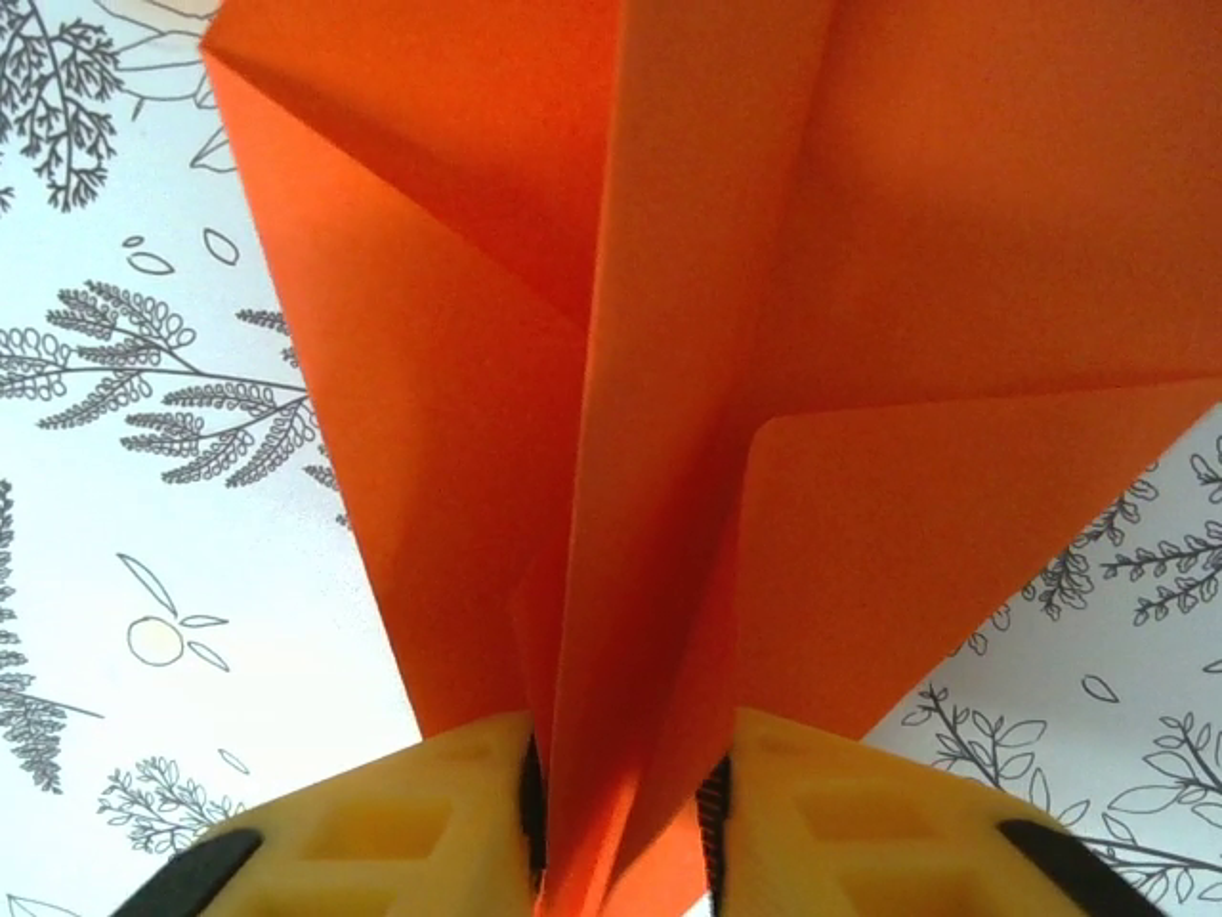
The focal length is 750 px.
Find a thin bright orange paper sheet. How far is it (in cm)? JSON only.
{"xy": [707, 314], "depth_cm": 7.6}
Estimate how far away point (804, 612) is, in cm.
8.7
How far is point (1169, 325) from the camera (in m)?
0.08
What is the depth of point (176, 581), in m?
0.11
